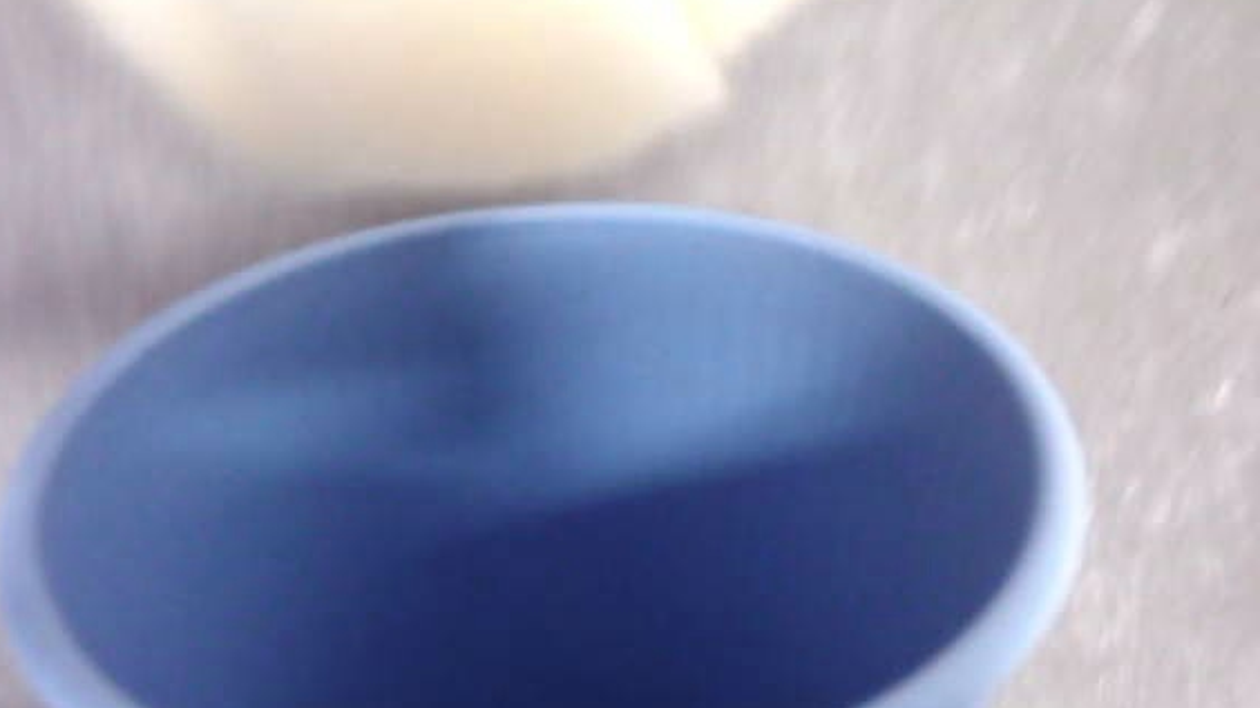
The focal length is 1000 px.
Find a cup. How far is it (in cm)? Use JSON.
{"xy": [528, 584], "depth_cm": 13.1}
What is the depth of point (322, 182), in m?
0.159
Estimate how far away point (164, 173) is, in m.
0.145
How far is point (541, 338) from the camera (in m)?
0.114
